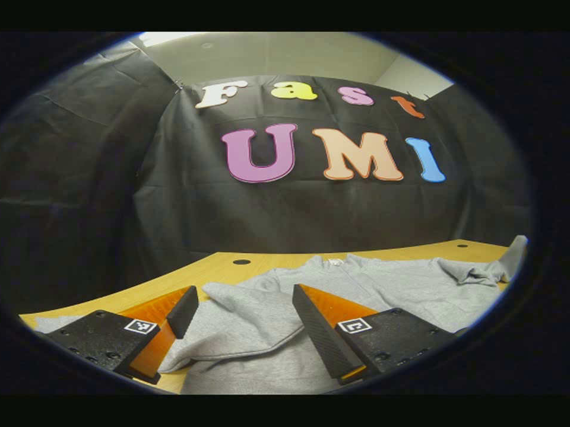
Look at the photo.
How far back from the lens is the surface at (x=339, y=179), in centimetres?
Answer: Looks like 71.7 centimetres.
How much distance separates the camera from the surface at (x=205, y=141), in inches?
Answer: 27.7 inches or so.
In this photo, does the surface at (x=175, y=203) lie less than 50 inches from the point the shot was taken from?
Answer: yep
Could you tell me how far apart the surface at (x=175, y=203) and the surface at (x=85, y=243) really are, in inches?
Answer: Around 16.2 inches.
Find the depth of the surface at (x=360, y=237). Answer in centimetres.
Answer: Estimated at 71.5 centimetres.
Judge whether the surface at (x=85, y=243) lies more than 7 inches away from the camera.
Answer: yep
